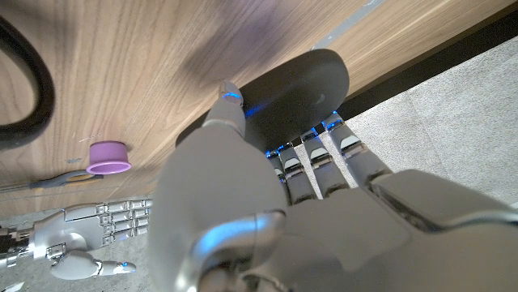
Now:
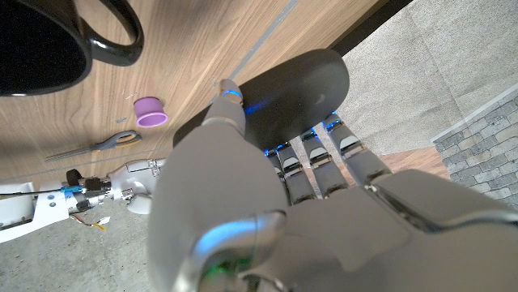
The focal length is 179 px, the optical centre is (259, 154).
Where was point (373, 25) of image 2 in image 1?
[371, 100]
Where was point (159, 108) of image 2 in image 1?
[122, 154]
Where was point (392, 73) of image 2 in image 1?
[390, 153]
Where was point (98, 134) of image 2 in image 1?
[41, 171]
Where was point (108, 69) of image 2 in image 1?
hidden
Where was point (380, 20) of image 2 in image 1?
[379, 97]
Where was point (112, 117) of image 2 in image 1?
[61, 157]
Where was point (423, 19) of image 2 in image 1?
[424, 106]
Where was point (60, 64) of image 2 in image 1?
out of view
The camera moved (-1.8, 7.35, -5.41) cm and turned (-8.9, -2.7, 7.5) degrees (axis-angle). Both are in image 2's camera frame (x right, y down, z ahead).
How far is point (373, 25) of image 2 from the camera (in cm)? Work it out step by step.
Same point in image 1: (371, 100)
Lens distortion: small, but non-square pixels can throw off triangulation
Depth: about 42.2 cm
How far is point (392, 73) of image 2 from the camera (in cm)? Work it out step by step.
Same point in image 1: (390, 153)
Lens distortion: small, but non-square pixels can throw off triangulation
Depth: about 40.3 cm
